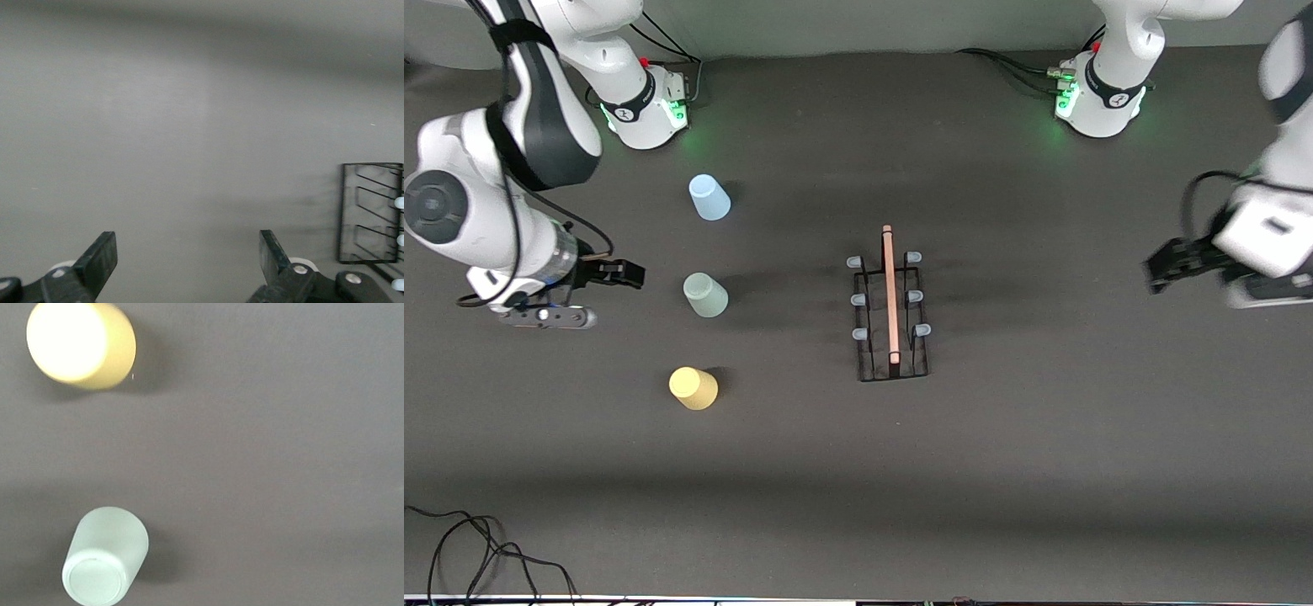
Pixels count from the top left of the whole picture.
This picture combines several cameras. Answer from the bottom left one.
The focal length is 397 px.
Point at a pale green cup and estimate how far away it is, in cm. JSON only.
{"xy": [104, 557], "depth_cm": 31.5}
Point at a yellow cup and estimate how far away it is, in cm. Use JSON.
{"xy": [78, 342], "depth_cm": 27.1}
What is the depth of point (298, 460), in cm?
38.4
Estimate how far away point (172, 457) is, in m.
0.382
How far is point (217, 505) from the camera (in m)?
0.398
